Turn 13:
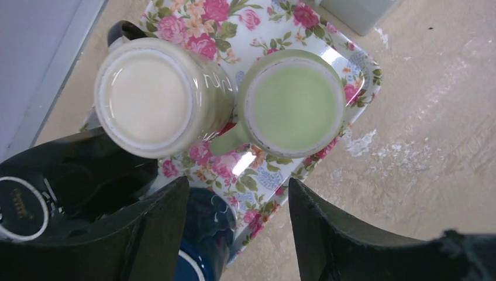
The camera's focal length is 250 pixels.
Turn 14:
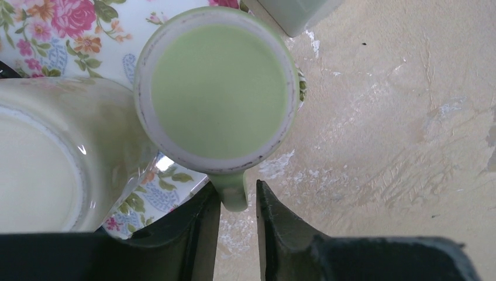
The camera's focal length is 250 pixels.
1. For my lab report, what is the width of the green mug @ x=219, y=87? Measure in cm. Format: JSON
{"value_cm": 5.6}
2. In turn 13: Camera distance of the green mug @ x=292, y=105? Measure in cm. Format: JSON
{"value_cm": 14.4}
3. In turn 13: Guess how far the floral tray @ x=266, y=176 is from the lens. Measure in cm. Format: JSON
{"value_cm": 26.1}
